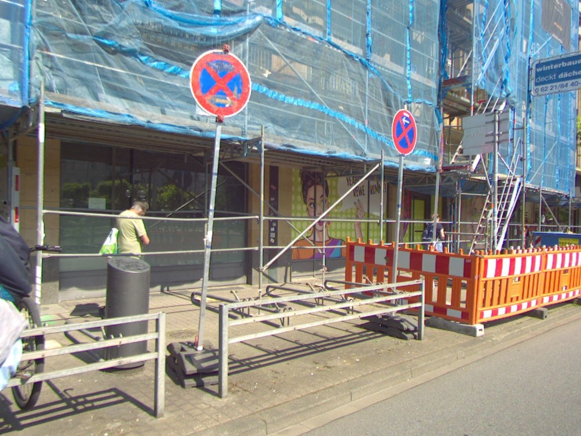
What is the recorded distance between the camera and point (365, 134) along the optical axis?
29.9 ft

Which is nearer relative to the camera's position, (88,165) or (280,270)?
(88,165)

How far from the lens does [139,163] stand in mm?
8081

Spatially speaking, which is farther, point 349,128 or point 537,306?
point 349,128

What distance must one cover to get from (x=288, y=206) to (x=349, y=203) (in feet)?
8.08

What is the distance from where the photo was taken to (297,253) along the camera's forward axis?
10874mm

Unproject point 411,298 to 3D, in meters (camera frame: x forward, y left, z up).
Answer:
(8.66, -2.27, -1.46)

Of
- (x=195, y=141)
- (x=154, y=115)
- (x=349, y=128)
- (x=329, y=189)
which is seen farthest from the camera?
(x=329, y=189)

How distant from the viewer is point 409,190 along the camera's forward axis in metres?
14.4

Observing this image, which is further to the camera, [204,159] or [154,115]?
[204,159]

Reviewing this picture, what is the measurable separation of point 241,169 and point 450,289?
17.0 feet

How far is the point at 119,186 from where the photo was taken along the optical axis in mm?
7835

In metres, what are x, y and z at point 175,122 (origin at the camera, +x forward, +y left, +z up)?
(6.18, 1.61, 1.28)

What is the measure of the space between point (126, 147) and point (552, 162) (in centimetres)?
1502

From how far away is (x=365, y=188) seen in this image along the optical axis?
1266 centimetres

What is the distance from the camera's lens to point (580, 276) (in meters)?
8.90

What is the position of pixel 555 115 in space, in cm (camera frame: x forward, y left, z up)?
(1676, -935, 349)

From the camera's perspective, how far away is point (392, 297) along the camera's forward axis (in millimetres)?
8736

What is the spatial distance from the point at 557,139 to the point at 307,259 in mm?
11639

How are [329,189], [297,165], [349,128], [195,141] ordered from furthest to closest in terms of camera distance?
[329,189]
[297,165]
[349,128]
[195,141]

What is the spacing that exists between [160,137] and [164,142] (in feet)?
1.66

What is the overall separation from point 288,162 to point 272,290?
8.92ft

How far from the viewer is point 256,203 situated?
9782 millimetres
